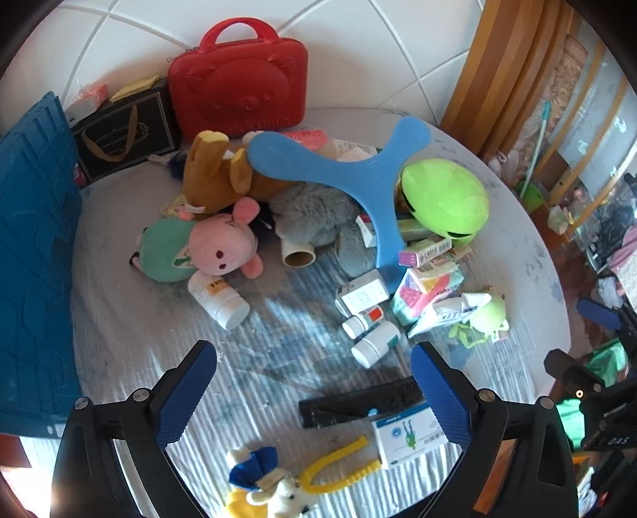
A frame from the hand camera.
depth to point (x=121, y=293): 30 centimetres
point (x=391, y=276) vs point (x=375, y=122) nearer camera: point (x=391, y=276)
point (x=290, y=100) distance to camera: 44 centimetres
